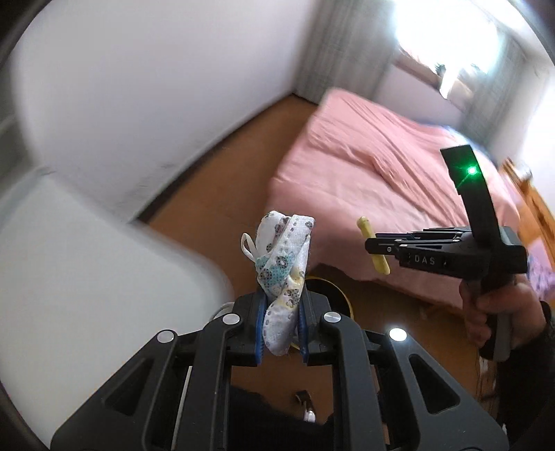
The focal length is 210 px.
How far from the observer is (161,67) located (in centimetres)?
53.5

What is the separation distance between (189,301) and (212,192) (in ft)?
3.258

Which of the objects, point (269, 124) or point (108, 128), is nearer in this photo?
point (108, 128)

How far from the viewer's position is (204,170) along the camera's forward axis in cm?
117.0

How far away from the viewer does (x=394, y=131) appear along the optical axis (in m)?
1.369

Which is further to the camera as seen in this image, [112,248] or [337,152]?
[337,152]

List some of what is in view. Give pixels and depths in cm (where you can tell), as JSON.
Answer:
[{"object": "white counter", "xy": [87, 260]}, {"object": "crumpled patterned cloth", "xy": [283, 267], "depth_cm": 9.7}]

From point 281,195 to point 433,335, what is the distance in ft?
3.489

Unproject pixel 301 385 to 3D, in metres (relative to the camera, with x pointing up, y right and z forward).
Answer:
(-0.574, 0.086, 0.603)

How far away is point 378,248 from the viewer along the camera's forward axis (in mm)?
211

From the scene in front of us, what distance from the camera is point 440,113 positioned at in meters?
1.855

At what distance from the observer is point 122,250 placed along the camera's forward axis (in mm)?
162

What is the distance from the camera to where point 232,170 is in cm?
122.6

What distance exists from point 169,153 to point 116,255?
858 mm

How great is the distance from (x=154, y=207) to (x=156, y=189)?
8.3 cm

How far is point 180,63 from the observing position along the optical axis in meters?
0.603

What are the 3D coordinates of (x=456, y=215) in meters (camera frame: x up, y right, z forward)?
(0.050, 0.949, 0.837)

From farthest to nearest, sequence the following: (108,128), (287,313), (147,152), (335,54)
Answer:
(335,54) > (147,152) > (108,128) > (287,313)
